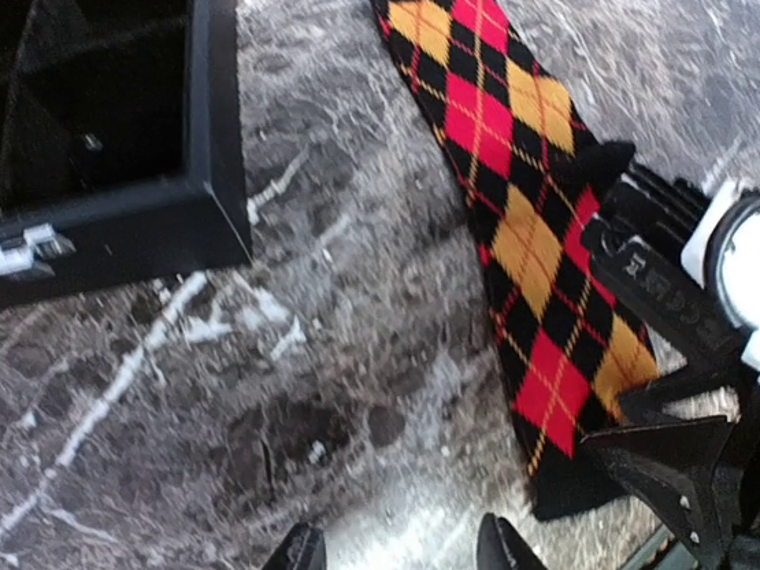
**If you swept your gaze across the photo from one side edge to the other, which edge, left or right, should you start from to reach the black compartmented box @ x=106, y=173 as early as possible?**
Left.

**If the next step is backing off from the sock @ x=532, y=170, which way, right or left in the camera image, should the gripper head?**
Left.

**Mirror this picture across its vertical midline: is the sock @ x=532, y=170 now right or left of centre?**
Left.

